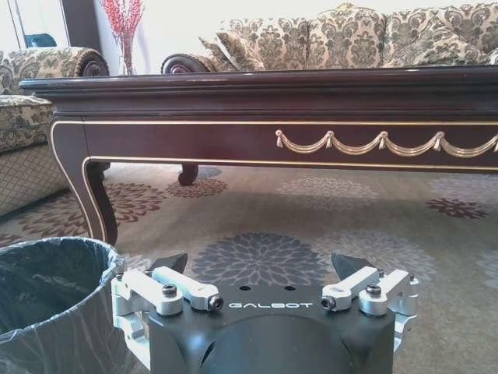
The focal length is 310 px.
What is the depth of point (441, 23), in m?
1.950
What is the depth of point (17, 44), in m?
2.521
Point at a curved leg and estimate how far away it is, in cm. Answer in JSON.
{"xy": [82, 173], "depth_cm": 82.8}
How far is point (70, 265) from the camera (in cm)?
49.0
